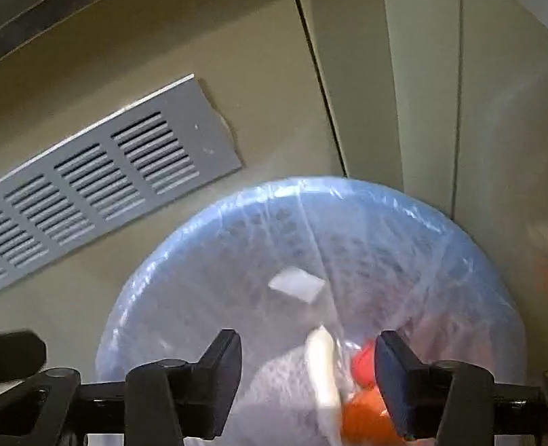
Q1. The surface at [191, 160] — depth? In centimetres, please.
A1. Somewhere near 28.8 cm.

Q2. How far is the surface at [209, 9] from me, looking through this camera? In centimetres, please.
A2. About 21.4 cm from the camera.

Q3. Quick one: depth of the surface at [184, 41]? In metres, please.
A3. Roughly 0.224 m.

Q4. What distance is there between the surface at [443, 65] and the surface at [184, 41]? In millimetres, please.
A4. About 120 mm.

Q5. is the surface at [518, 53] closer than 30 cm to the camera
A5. Yes.

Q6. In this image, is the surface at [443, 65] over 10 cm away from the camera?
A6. Yes.

